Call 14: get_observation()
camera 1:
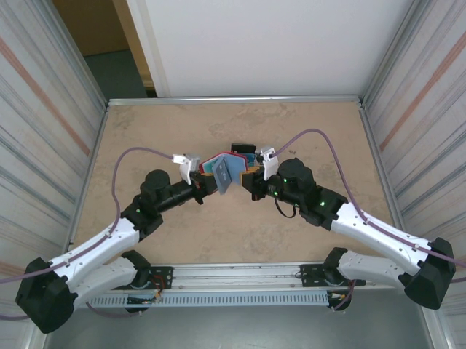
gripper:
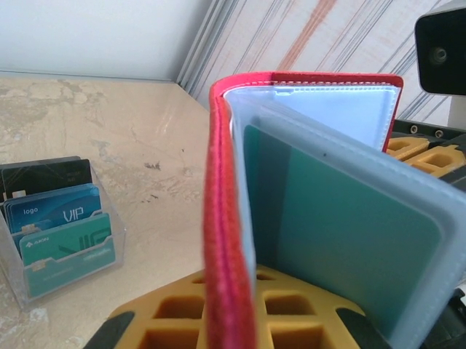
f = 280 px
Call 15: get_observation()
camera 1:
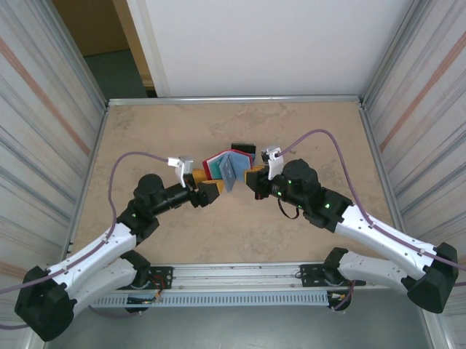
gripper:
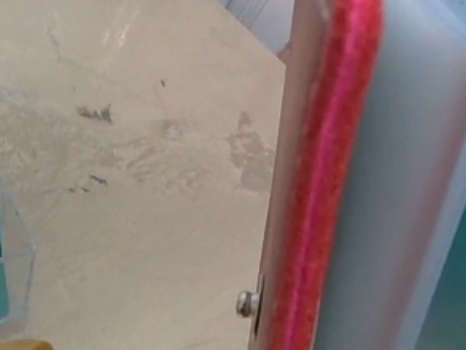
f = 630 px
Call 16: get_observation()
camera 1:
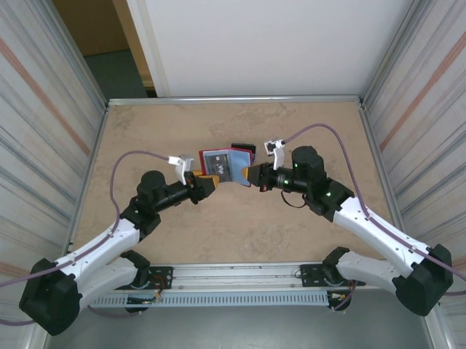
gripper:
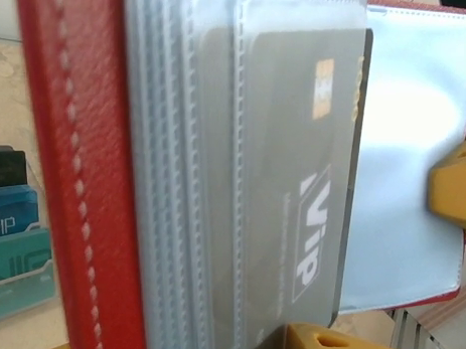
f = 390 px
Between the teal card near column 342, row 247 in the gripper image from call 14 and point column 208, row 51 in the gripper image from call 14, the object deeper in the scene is point column 208, row 51 in the gripper image from call 14.
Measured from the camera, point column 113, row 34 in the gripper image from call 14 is 68.2 cm away.
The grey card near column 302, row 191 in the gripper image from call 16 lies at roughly 8.5 cm from the camera.
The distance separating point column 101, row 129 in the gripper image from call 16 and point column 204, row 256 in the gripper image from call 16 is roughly 2.6 cm.
